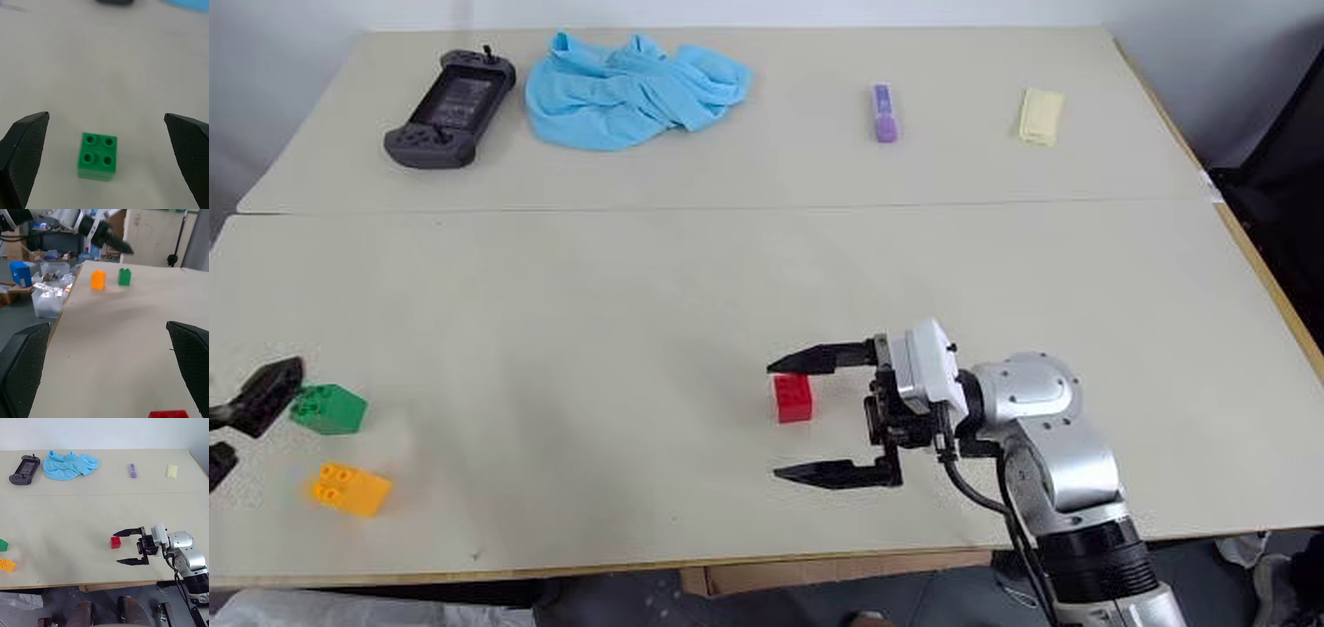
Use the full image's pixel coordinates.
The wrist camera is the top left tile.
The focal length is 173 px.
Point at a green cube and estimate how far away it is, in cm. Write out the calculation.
Position in the image: (96, 156)
Edge pixels: (79, 154), (116, 159)
Apparent span = sqrt((116 - 79)**2 + (159 - 154)**2) = 37 px
Actual span ~ 2.9 cm
Depth = focal length * actual span / apparent span = 173 * 2.9 / 37 = 13.6 cm
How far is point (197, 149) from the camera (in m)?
0.071
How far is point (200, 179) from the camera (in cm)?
6.9
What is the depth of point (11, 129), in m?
0.071
